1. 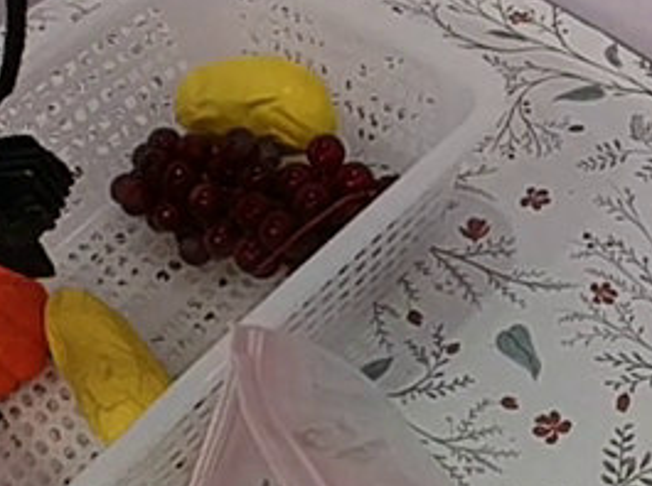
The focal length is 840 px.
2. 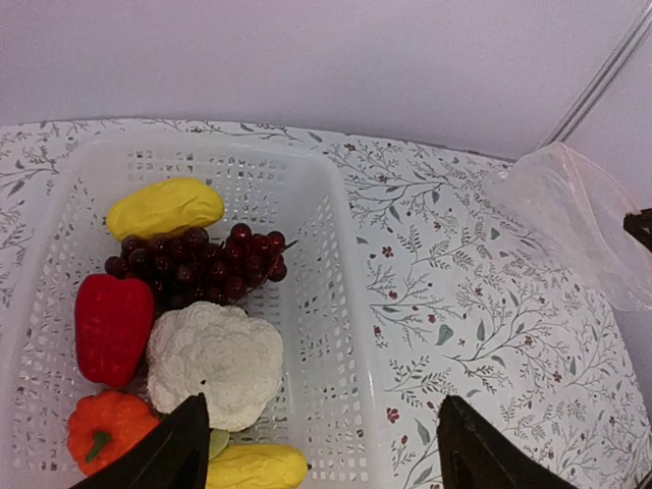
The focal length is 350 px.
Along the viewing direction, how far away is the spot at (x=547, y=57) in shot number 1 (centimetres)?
Around 53.5cm.
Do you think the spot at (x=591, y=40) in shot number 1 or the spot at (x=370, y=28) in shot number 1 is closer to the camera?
The spot at (x=370, y=28) in shot number 1.
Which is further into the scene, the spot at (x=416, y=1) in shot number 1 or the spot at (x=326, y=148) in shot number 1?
The spot at (x=416, y=1) in shot number 1.
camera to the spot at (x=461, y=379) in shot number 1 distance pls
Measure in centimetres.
Around 39.8cm.
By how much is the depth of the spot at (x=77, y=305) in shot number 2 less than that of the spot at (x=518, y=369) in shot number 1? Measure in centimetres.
16.9cm.
